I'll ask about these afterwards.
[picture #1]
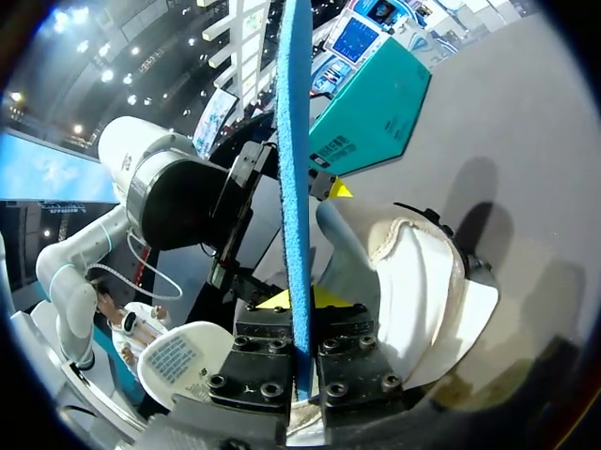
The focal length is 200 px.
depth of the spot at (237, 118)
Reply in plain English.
The depth of the spot at (237, 118) is 5.915 m.

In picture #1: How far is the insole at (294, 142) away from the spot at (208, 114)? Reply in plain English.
The Euclidean distance from the insole at (294, 142) to the spot at (208, 114) measures 7.066 m.

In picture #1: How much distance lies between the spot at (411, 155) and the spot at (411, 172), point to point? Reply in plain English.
Straight-line distance, the spot at (411, 155) to the spot at (411, 172): 0.042 m.

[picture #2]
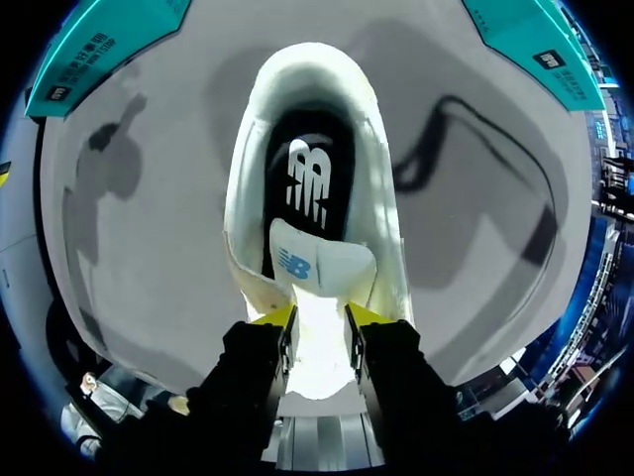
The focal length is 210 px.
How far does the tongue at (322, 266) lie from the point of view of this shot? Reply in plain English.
Looking through the camera, the tongue at (322, 266) is about 0.106 m away.

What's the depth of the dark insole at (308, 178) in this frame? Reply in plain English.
From the lens, the dark insole at (308, 178) is about 0.138 m away.

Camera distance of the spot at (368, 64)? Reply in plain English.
The range from the camera to the spot at (368, 64) is 0.153 m.

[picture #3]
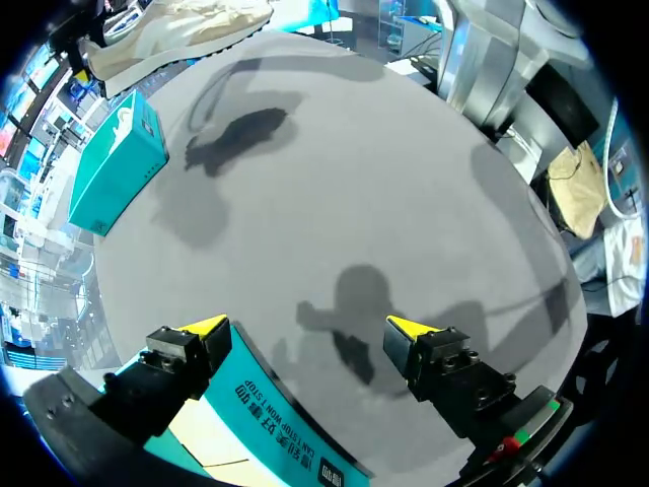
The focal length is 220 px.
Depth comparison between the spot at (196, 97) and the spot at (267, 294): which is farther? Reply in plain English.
Looking at the spot at (196, 97) and the spot at (267, 294), the one further back is the spot at (196, 97).

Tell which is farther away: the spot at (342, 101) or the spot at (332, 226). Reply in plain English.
Of the spot at (342, 101) and the spot at (332, 226), the one sitting further away is the spot at (342, 101).

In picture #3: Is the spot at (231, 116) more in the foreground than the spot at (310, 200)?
no

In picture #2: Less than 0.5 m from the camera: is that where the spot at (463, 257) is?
yes

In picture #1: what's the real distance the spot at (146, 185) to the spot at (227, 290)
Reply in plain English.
The direct distance between the spot at (146, 185) and the spot at (227, 290) works out to 0.128 m.

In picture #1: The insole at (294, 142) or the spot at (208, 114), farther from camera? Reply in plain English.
Looking at the insole at (294, 142) and the spot at (208, 114), the one further back is the spot at (208, 114).

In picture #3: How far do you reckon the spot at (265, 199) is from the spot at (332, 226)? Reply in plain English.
The direct distance between the spot at (265, 199) and the spot at (332, 226) works out to 0.117 m.

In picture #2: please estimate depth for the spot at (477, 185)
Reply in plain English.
Looking through the camera, the spot at (477, 185) is about 0.183 m away.

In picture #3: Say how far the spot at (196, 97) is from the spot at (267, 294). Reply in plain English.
Measured in 3D, the distance from the spot at (196, 97) to the spot at (267, 294) is 0.623 m.

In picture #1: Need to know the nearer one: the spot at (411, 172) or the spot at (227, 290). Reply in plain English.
Between the spot at (227, 290) and the spot at (411, 172), the nearer to the camera turns out to be the spot at (227, 290).

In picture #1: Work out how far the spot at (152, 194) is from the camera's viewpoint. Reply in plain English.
The range from the camera to the spot at (152, 194) is 0.089 m.

